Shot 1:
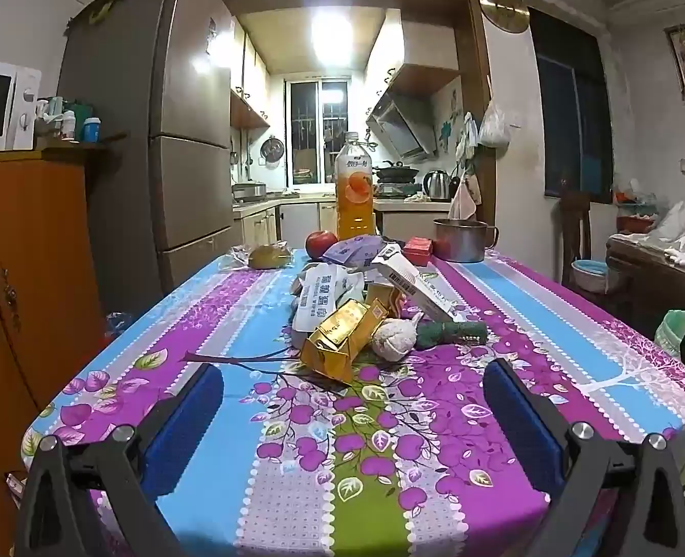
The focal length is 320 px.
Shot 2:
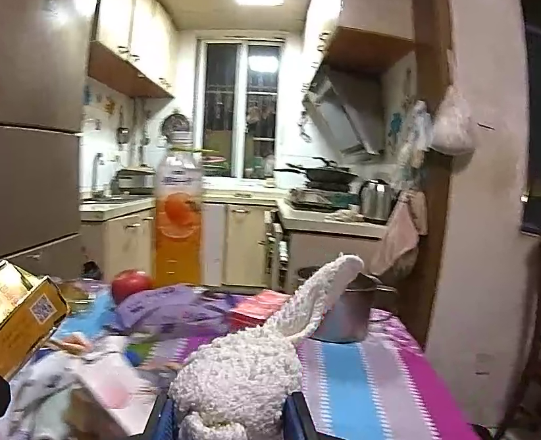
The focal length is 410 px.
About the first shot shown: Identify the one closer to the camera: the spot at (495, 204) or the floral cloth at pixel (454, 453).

The floral cloth at pixel (454, 453)

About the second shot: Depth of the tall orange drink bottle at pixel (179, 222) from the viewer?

0.59 m

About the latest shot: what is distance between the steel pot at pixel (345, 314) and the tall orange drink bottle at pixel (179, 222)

0.28 m

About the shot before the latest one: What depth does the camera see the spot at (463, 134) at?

1.47 m

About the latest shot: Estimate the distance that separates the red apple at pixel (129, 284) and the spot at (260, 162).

3.05 m

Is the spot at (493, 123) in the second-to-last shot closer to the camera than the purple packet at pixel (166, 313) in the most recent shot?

No

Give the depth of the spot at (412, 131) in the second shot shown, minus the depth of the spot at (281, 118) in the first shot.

-1.69 m

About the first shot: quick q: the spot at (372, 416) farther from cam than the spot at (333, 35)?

No

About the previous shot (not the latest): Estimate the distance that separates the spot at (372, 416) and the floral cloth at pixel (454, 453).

0.07 m

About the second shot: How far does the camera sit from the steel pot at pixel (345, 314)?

0.58 m

